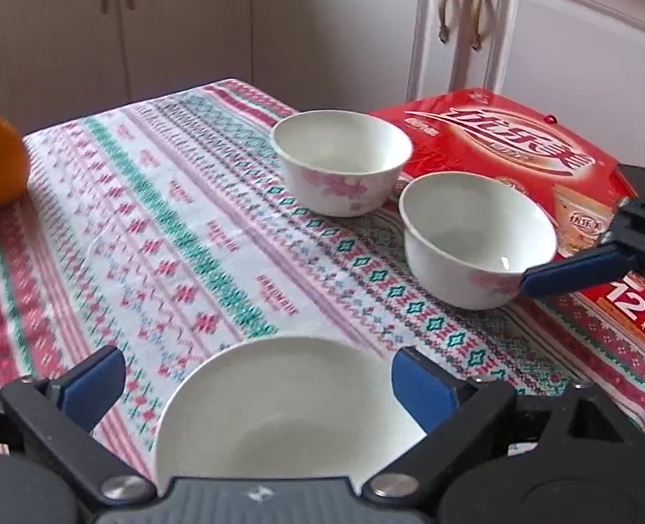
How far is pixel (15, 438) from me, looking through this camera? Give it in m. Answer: 0.078 meters.
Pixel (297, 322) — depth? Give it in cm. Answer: 27.7 centimeters.
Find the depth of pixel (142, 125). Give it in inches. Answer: 17.9 inches.
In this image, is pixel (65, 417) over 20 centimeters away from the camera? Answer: Nope.
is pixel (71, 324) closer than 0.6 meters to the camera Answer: Yep.
